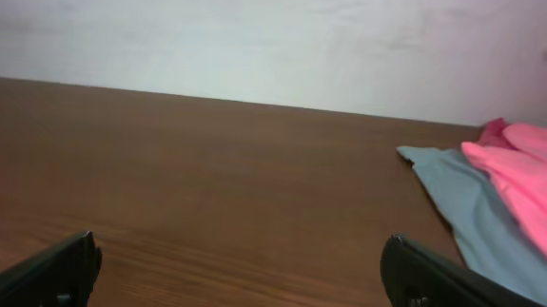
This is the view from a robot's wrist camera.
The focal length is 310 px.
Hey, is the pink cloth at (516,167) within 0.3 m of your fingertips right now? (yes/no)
No

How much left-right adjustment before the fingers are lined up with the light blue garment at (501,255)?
0.249 m right to line up with the light blue garment.

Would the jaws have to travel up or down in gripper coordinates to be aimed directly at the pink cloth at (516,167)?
In the gripper's own frame, pointing straight at the pink cloth at (516,167) requires the gripper to move down.

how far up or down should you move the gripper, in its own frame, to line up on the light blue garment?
Around 0.154 m down, I think.

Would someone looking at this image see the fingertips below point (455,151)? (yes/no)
Yes.

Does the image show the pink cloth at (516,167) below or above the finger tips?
In the image, the pink cloth at (516,167) is above the finger tips.

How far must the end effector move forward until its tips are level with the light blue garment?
0.148 m.

